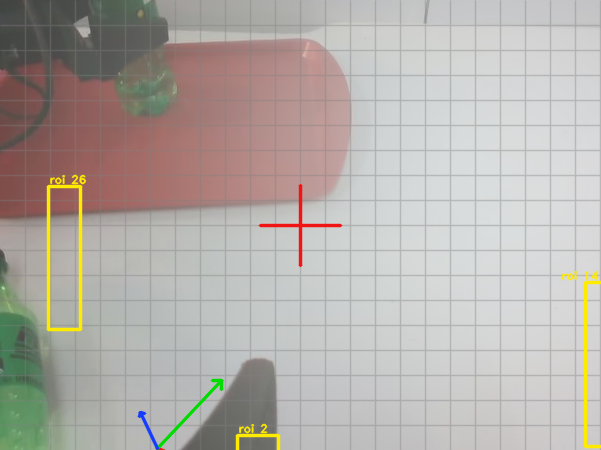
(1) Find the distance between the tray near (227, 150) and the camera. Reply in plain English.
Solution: Somewhere near 22.8 in.
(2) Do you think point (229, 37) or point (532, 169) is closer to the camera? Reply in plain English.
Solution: Closer: point (532, 169)
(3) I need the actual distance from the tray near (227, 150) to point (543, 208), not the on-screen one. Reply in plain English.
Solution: Close to 11.9 in.
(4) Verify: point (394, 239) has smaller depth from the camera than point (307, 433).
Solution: No.
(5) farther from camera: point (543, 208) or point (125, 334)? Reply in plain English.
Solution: Farther: point (543, 208)
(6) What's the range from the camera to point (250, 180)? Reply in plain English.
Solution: Looks like 21.7 in.
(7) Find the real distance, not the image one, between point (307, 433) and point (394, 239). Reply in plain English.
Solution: roughly 7.4 in
